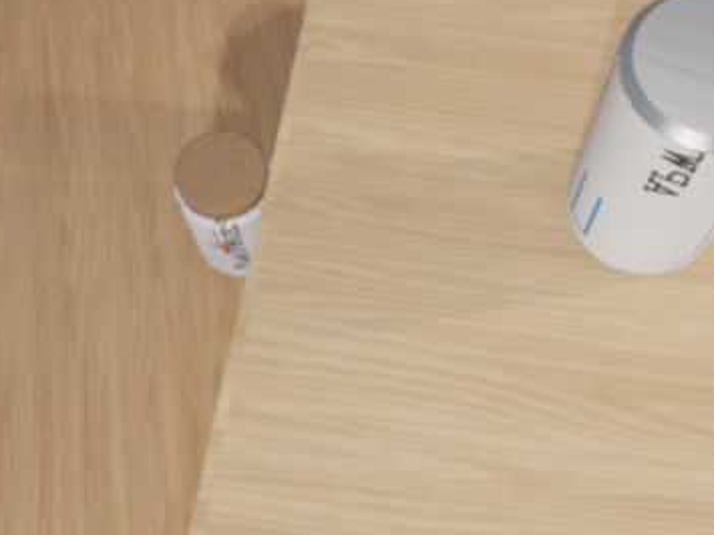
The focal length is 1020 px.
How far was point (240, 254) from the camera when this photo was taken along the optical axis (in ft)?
2.340

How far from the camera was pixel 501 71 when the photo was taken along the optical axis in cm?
47.8

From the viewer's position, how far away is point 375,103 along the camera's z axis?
1.555 ft

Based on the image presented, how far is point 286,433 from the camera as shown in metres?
0.421

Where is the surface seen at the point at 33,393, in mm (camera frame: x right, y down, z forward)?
(-225, 87, 731)

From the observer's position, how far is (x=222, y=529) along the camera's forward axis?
1.338ft

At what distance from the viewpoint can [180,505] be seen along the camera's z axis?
70.0 cm

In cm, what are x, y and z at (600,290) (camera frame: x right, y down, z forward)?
(10.6, 1.0, 43.8)

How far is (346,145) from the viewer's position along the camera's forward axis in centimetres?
46.7

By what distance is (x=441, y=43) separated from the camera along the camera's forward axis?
1.591 feet

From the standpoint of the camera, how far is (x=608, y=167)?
0.378 m
